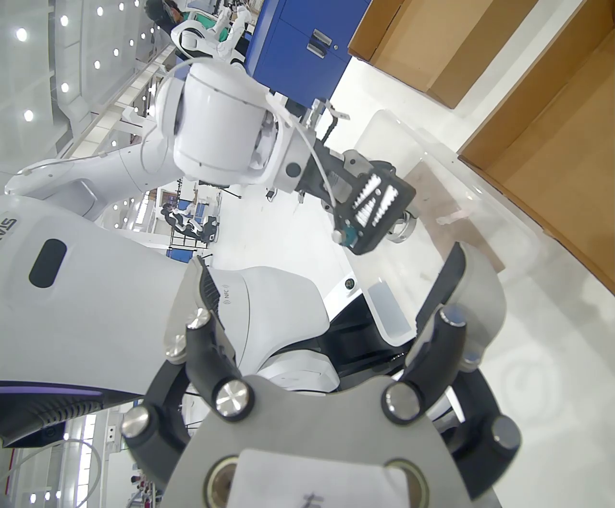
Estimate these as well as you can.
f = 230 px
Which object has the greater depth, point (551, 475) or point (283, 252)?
point (283, 252)
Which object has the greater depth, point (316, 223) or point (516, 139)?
point (316, 223)
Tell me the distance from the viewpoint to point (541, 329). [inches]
9.5
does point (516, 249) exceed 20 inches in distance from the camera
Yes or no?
no
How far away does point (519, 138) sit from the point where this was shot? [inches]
10.8
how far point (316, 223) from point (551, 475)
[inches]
66.7
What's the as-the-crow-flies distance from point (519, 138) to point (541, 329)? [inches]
8.9
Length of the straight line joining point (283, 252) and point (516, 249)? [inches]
77.1
